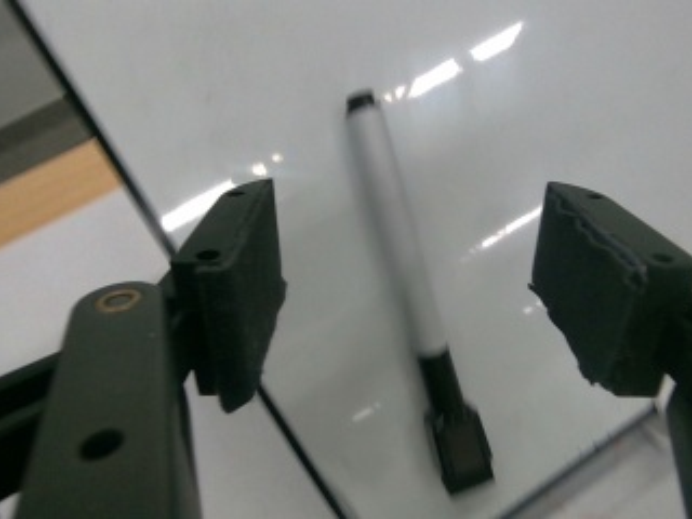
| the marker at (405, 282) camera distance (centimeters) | 14.0 |
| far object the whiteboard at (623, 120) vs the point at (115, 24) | whiteboard at (623, 120) |
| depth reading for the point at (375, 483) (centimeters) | 14.2 |
